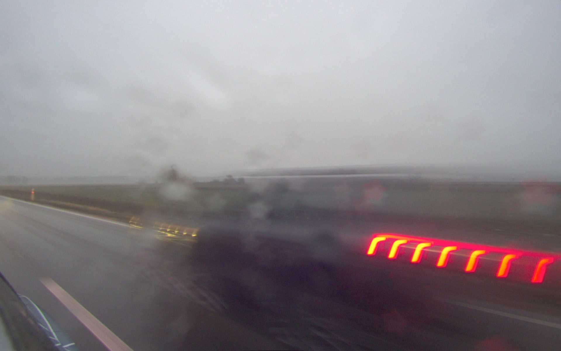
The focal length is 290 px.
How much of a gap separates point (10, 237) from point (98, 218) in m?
5.70

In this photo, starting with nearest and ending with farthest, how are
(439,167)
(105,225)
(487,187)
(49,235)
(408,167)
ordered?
(487,187), (439,167), (408,167), (49,235), (105,225)

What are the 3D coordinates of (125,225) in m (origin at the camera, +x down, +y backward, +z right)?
(1.94, -11.49, -5.93)

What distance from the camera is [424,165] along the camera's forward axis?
2.04 metres

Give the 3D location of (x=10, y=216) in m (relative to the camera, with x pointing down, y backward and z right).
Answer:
(1.91, -13.84, -12.59)

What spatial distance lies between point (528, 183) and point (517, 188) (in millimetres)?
112

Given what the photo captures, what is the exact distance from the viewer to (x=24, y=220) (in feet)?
39.3

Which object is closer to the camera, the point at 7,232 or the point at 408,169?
the point at 408,169

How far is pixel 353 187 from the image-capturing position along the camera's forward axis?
2.21 metres

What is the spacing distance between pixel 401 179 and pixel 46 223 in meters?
13.2

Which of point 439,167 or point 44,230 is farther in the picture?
point 44,230

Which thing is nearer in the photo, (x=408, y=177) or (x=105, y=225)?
(x=408, y=177)

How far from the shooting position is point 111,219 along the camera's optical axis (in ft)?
42.3

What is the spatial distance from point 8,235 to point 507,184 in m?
11.3

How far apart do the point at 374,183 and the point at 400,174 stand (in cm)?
27

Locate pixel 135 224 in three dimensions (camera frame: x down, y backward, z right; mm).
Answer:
(1979, -11808, -5684)

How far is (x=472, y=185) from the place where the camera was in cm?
193

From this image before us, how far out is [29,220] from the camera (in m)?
11.7

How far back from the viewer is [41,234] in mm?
8608

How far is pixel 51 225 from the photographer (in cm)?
1068

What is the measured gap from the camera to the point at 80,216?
14.1 m

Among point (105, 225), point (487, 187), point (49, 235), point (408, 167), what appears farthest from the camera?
point (105, 225)

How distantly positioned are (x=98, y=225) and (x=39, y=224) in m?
2.34
